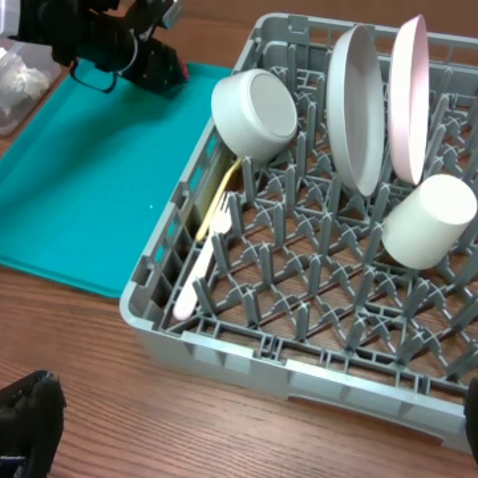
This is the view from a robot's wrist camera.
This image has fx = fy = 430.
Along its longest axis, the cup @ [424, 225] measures 10 centimetres.
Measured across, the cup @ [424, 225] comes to 6 centimetres.
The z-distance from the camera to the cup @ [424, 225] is 41 centimetres.
